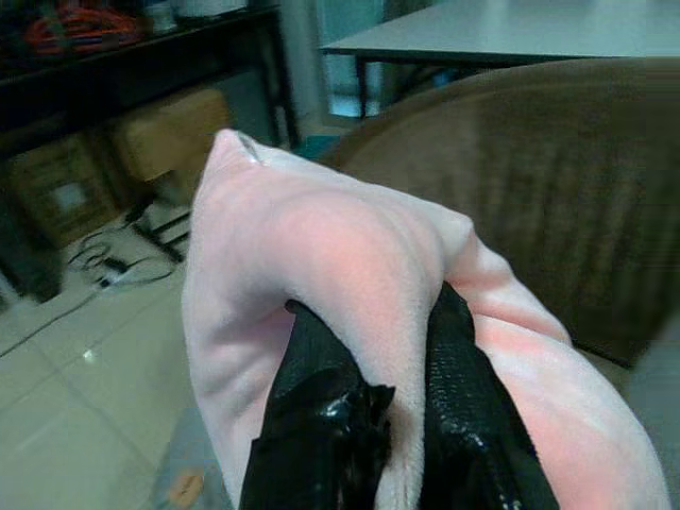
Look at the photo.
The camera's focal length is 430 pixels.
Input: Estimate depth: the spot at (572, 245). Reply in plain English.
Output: 23.0 inches from the camera.
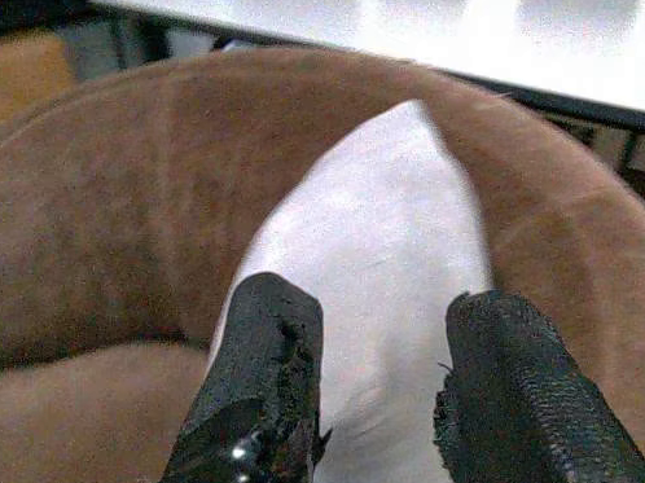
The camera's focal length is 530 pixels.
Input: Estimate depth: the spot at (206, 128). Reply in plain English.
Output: 24.2 inches from the camera.
